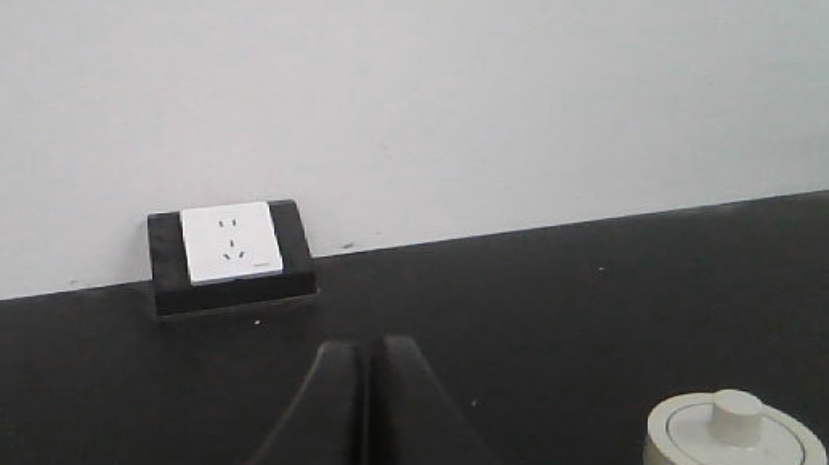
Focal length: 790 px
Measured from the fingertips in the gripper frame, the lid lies 17.4 centimetres to the right, 18.1 centimetres down and 20.0 centimetres forward.
